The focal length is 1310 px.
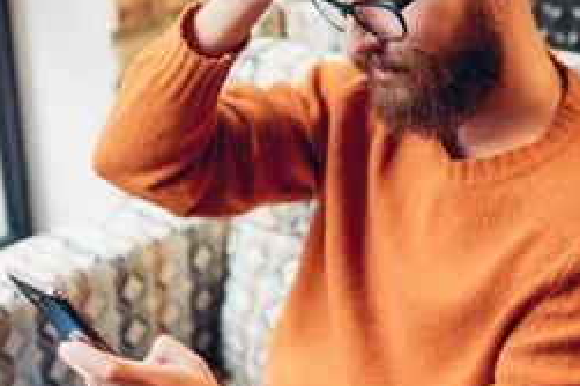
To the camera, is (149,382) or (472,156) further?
(472,156)

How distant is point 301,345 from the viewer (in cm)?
153

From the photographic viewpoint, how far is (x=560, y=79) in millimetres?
1400

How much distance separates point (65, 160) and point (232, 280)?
53 centimetres

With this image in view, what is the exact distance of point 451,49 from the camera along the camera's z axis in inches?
51.8

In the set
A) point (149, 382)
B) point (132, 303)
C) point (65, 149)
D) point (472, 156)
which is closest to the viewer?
point (149, 382)

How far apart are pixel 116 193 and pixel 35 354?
53 cm

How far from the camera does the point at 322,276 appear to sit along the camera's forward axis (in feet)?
5.04

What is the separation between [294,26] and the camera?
6.54 ft

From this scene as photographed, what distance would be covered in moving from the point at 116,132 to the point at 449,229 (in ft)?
1.32

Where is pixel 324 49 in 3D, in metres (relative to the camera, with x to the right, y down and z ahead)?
(0.05, -0.21, 1.92)

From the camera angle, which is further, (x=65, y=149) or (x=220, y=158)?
(x=65, y=149)

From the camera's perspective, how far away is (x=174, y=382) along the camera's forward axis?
3.89 ft

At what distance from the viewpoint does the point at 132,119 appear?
148cm

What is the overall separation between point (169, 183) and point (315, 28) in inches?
21.2

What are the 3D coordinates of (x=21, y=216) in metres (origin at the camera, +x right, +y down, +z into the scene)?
(-0.48, 0.04, 2.34)

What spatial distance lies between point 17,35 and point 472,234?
3.72 ft

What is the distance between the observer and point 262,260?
1834mm

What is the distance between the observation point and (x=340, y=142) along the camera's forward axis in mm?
1521

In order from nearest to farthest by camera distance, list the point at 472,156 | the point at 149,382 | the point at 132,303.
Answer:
1. the point at 149,382
2. the point at 472,156
3. the point at 132,303

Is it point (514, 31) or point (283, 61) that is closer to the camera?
point (514, 31)

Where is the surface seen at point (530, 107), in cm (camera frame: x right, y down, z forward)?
(25, -9, 136)

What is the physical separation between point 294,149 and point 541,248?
0.41 meters
